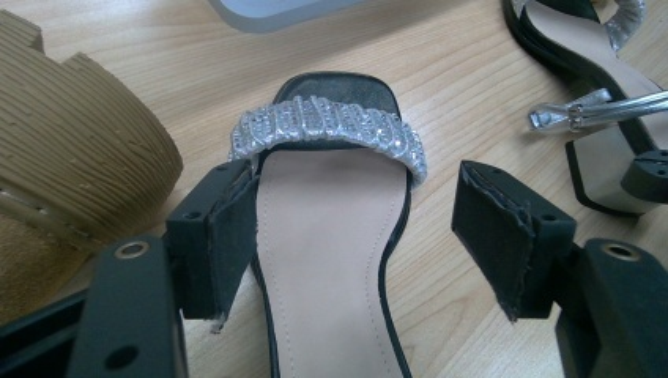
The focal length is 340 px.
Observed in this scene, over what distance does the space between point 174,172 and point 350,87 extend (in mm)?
111

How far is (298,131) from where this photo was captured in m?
0.143

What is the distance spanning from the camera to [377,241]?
161 millimetres

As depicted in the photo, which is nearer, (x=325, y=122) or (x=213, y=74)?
(x=325, y=122)

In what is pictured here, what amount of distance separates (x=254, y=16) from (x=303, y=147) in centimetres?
10.3

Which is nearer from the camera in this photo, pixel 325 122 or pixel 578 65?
pixel 325 122

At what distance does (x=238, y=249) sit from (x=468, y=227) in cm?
6.6

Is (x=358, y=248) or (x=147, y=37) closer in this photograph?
(x=358, y=248)

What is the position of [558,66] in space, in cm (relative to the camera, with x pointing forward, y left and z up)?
(28.4, -18.8, 10.2)

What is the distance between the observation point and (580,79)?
283 mm

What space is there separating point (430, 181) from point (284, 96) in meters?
0.099

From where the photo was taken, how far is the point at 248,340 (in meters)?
0.149

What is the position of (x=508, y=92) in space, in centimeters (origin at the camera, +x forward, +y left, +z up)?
(25.6, -13.1, 7.3)

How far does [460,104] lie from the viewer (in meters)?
0.239

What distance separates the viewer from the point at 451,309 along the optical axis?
0.176 metres

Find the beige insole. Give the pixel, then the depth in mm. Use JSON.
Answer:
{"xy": [323, 243], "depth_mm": 153}

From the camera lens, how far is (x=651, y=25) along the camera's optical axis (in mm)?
351

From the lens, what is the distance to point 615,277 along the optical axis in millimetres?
60
